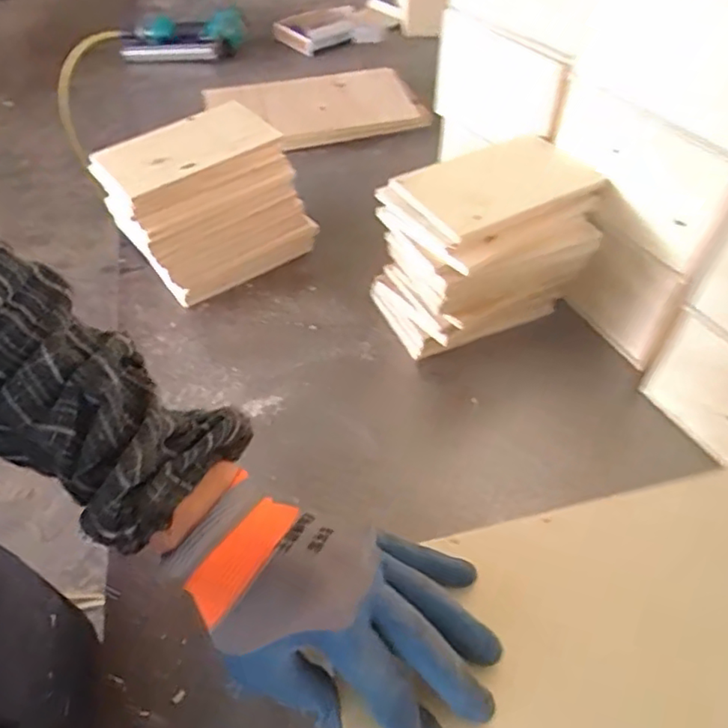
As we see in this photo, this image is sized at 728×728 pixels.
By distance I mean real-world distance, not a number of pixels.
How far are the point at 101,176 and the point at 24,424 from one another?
1.403 ft

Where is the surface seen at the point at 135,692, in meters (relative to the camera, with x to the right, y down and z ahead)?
(-0.177, 0.254, 0.465)

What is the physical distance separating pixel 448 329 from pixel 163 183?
1.094 feet

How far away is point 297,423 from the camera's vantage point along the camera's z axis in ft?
2.049

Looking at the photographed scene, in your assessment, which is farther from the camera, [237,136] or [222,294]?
[222,294]

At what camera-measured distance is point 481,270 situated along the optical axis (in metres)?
0.582

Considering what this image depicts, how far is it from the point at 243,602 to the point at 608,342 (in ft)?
1.735

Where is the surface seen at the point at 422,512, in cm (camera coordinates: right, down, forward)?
(5.5, 13.8, 55.9)

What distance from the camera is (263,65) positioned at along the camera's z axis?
1218 millimetres

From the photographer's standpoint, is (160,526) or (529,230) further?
(529,230)

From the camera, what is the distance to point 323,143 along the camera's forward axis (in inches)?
39.78

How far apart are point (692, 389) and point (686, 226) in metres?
0.156

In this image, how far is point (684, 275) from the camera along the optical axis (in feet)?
1.869

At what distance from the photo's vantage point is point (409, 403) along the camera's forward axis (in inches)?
25.17

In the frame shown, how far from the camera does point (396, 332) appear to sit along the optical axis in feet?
2.268

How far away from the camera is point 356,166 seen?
981 mm

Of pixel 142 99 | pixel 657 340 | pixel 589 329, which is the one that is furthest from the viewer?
pixel 142 99

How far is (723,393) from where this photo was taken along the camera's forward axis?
1.834ft

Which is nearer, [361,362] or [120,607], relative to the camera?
[120,607]

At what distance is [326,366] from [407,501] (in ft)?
0.603

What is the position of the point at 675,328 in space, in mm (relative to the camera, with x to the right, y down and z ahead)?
(302, -34, 582)

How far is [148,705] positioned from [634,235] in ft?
1.973

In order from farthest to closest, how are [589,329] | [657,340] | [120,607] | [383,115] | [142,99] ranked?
[142,99]
[383,115]
[589,329]
[657,340]
[120,607]
